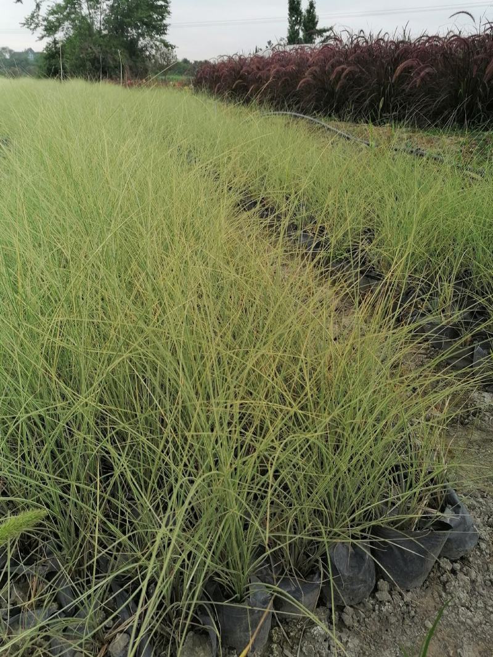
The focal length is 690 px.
What depth does the camera see the black plastic nursery pot located at (409,552) at? Round it. 1.3 m.
Does the black plastic nursery pot located at (409,552) surpass 0.3 m in width? Reply YES or NO. NO.
